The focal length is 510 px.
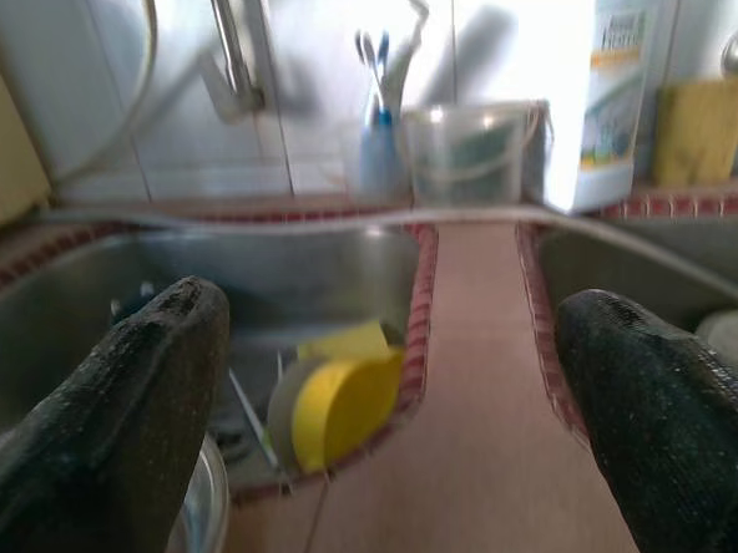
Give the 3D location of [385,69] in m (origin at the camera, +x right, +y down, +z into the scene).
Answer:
(0.014, -0.182, 0.439)

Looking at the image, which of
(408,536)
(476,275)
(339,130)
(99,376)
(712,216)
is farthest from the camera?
(339,130)

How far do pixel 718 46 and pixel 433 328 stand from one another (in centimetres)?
39.0

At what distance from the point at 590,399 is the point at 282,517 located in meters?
0.161

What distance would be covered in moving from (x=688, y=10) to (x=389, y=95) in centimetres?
27.3

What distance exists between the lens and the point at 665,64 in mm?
468

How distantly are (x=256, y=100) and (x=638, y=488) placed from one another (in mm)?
529

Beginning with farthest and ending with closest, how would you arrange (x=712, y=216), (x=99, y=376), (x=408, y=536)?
(x=712, y=216) → (x=408, y=536) → (x=99, y=376)

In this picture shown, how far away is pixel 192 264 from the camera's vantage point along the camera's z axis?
1.830 ft

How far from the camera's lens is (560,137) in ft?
1.407

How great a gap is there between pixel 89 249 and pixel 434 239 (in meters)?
0.381

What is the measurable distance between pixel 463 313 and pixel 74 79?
0.533 meters

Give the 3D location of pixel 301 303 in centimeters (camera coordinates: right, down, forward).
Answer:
(-7.7, 3.0, 55.9)

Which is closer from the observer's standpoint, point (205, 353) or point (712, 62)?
point (205, 353)

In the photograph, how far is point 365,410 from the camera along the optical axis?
0.380 metres

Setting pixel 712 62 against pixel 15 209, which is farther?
pixel 15 209

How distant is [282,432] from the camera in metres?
0.392

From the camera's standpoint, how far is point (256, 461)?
438mm

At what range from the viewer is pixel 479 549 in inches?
7.33

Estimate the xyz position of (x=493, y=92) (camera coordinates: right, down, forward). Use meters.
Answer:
(0.125, -0.186, 0.508)

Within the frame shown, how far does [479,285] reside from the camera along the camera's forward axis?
35.9 centimetres

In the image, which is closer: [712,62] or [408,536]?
[408,536]

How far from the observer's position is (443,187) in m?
0.442
